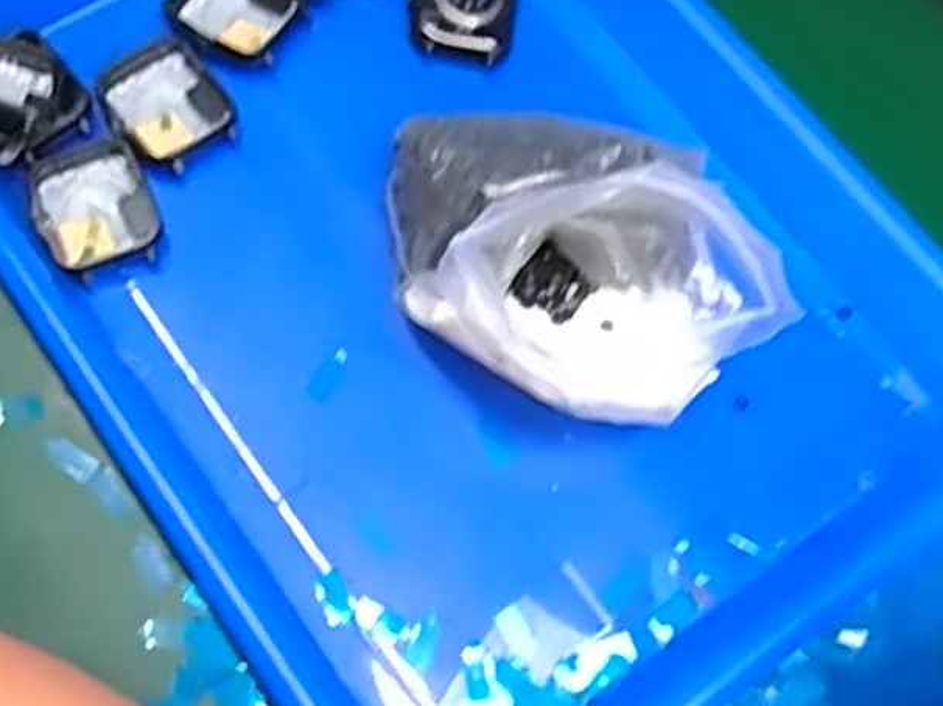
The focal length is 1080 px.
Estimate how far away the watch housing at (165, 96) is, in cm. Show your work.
Endpoints: (129, 56), (198, 149)
Actual span ≈ 4.0 cm
Span in the image = √((198 − 129)² + (149 − 56)²) = 116 px
Depth = focal length × actual span / span in the image = 1080 × 4.0 / 116 = 37.2 cm
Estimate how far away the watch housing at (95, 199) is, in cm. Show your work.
Endpoints: (72, 148), (117, 261)
Actual span ≈ 4.1 cm
Span in the image = √((117 − 72)² + (261 − 148)²) = 122 px
Depth = focal length × actual span / span in the image = 1080 × 4.1 / 122 = 36.3 cm
